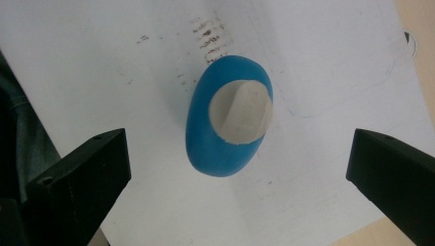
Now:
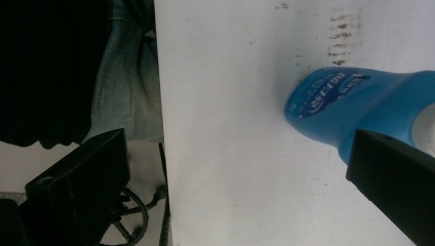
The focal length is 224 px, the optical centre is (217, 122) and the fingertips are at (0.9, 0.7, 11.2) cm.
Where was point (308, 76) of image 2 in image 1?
[196, 87]
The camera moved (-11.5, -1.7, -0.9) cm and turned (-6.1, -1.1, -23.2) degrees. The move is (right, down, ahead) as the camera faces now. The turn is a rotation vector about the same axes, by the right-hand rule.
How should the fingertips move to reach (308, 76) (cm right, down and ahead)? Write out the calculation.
Same point in image 1: (196, 87)
Lens distortion: small
Without the rotation = (196, 87) rotated by (6.1, 1.1, 23.2) degrees = (220, 58)
Disparity in x = 220 - 308 = -88 px
Pixels from centre = 220 - 217 = 3 px
Depth = (focal length · move right - pixels from centre · move ahead) / disparity = (224 · (-11.5) - 3 · (-0.9)) / (-88) = (-2576 - (-2.7)) / (-88) = -2573.3 / (-88) = 29.2 cm
Right of the camera = (x - centre x) · depth / focal length = (308 - 217) · 29.2 / 224 = 11.9 cm
Down from the camera = (y - centre y) · depth / focal length = (76 - 122) · 29.2 / 224 = -6.0 cm
From the fingertips = (right, down, depth) - fingertips = (11.9, -6.0, 29.2) - (0.9, 0.7, 11.2) = (11.0, -6.7, 18.0) cm
Is that point where the fingertips would close? no
